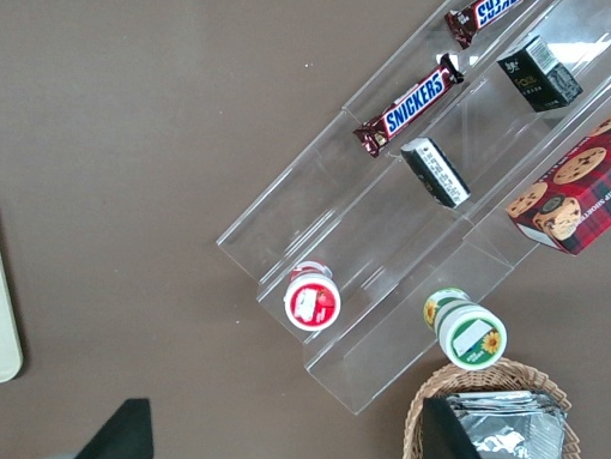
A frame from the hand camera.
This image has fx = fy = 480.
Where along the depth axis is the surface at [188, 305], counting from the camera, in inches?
Close to 24.5 inches.
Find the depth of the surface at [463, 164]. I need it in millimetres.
I'd estimate 591 millimetres.
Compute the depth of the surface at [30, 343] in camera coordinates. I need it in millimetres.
630 millimetres from the camera.
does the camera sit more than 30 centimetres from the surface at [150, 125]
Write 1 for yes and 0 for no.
1
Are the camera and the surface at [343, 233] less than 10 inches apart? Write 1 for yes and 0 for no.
0
